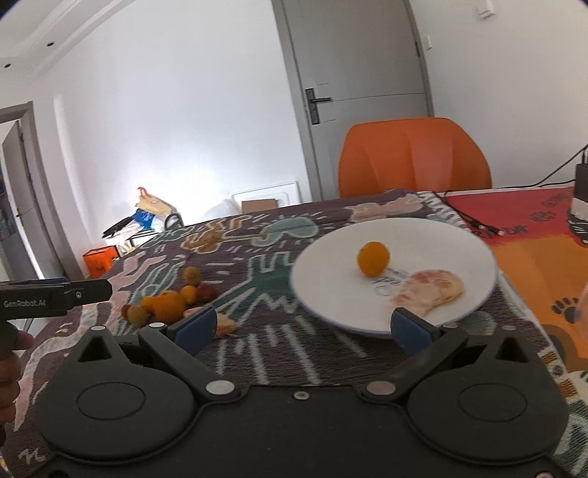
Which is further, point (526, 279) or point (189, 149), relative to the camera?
point (189, 149)

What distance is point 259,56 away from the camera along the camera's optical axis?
1444 millimetres

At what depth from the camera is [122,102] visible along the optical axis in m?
1.60

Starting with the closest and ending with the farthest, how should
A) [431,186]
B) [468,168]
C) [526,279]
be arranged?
[526,279]
[468,168]
[431,186]

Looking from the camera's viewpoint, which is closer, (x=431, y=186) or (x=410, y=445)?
(x=410, y=445)

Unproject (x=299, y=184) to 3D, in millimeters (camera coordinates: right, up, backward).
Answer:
(-16, 388, -1794)

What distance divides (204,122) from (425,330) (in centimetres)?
192.3

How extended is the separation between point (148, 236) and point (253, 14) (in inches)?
68.60

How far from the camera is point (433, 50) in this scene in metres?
1.17

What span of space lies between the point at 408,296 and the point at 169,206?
79.40 inches

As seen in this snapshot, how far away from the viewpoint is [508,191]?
48.1 centimetres

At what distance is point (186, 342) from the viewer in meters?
0.10

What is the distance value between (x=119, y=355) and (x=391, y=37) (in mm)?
1932

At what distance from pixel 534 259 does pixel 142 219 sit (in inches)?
82.85

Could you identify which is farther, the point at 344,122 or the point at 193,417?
the point at 344,122

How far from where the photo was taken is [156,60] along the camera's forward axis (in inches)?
57.57

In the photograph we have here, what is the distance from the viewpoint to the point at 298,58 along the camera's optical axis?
4.702 feet

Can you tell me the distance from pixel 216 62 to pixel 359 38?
94.0 cm

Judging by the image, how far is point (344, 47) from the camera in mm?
1377

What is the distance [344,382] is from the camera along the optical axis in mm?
181

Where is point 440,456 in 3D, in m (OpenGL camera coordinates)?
(0.025, -0.038, -0.033)

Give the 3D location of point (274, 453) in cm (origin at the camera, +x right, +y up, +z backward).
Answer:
(-0.5, -3.7, -3.8)

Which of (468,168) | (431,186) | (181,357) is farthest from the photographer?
(431,186)
